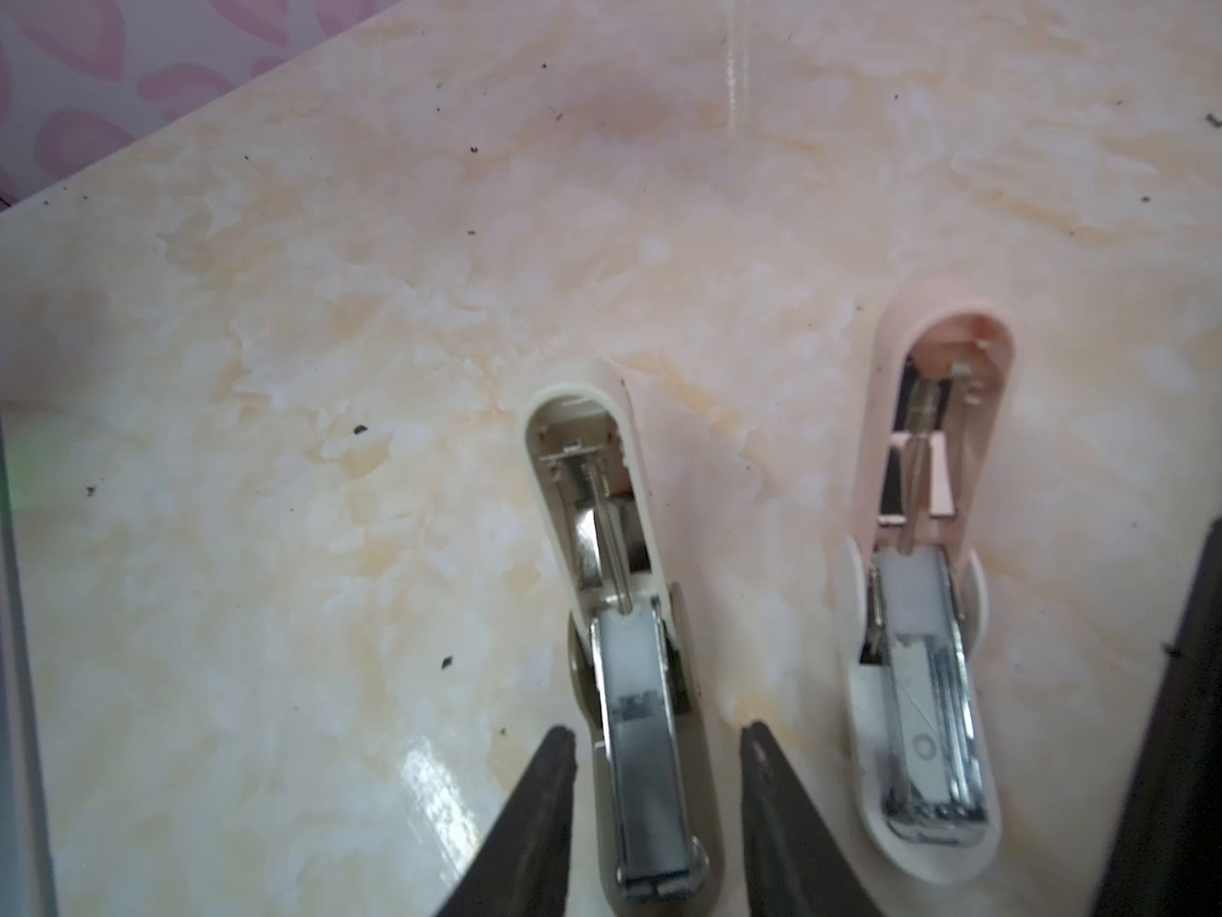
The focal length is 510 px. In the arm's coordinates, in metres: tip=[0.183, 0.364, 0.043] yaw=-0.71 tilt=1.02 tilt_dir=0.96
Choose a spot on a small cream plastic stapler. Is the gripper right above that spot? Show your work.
Small cream plastic stapler: at (615, 547)
Where the gripper would land: (661, 757)
Offset right in the image ~ -0.008 m
Offset up in the image ~ 0.038 m
Image right, in the arm's axes = (cos(yaw), sin(yaw)) = (cos(-0.71), sin(-0.71)) = (0.758, -0.652)
Image up, in the arm's axes = (-sin(yaw), cos(yaw)) = (0.652, 0.758)
Move = offset right * image right + offset up * image up = -0.008 * (0.758, -0.652) + 0.038 * (0.652, 0.758) = (0.019, 0.034) m
Target = tip + move = (0.183, 0.364) + (0.019, 0.034) = (0.202, 0.398) m
Distance to move = sqrt(0.019**2 + 0.034**2) = 0.039 m
Lined up (within 0.02 m)? 0.039 >= 0.02, so no
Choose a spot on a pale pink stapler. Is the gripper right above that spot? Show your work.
Pale pink stapler: at (930, 477)
Where the gripper would land: (661, 757)
Offset right in the image ~ 0.060 m
Offset up in the image ~ 0.047 m
Image right, in the arm's axes = (cos(yaw), sin(yaw)) = (cos(-0.71), sin(-0.71)) = (0.758, -0.652)
Image up, in the arm's axes = (-sin(yaw), cos(yaw)) = (0.652, 0.758)
Move = offset right * image right + offset up * image up = 0.060 * (0.758, -0.652) + 0.047 * (0.652, 0.758) = (0.076, -0.003) m
Target = tip + move = (0.183, 0.364) + (0.076, -0.003) = (0.259, 0.361) m
Distance to move = sqrt(0.076**2 + (-0.003)**2) = 0.076 m
Lined up (within 0.02 m)? 0.076 >= 0.02, so no
